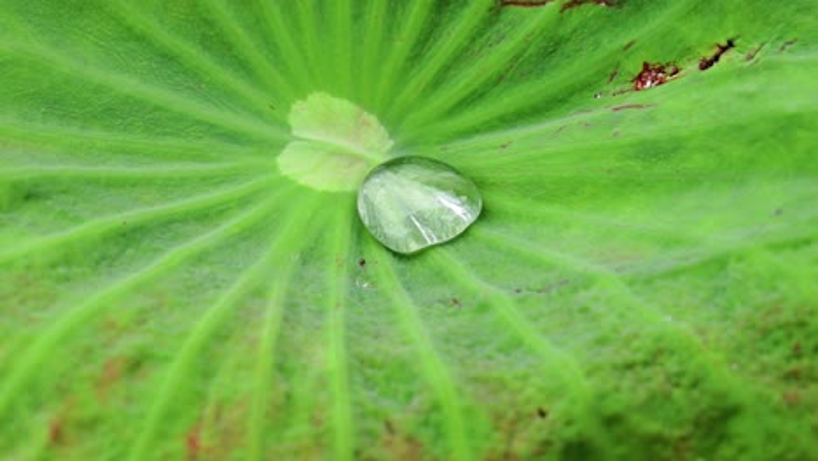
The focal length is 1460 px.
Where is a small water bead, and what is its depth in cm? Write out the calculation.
Position in the image: (416, 203)
Edge pixels: (359, 205), (481, 201)
Apparent size = √((481 − 359)² + (205 − 201)²) = 122 px
Actual size ≈ 1.9 cm
Depth = focal length × actual size / apparent size = 1460 × 1.9 / 122 = 22.7 cm
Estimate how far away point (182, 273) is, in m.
0.21
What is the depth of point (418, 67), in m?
0.24
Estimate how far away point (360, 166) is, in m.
0.24
